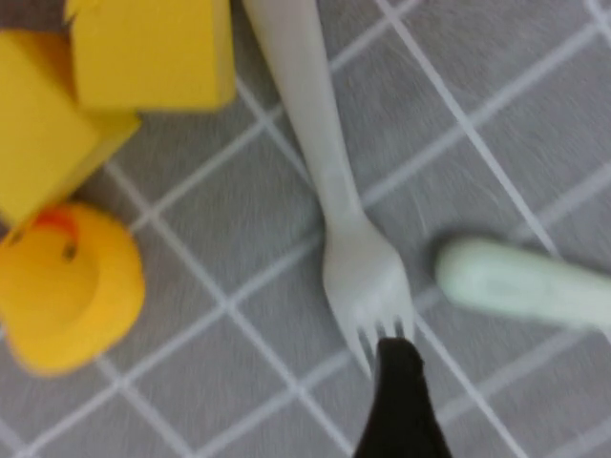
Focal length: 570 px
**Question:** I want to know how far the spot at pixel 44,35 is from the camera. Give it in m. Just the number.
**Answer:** 0.151

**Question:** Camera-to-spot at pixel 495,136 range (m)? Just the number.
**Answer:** 0.176

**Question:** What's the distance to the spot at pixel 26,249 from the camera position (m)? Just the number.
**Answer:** 0.165

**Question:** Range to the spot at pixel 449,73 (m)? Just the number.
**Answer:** 0.171

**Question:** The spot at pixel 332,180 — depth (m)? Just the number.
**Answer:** 0.182

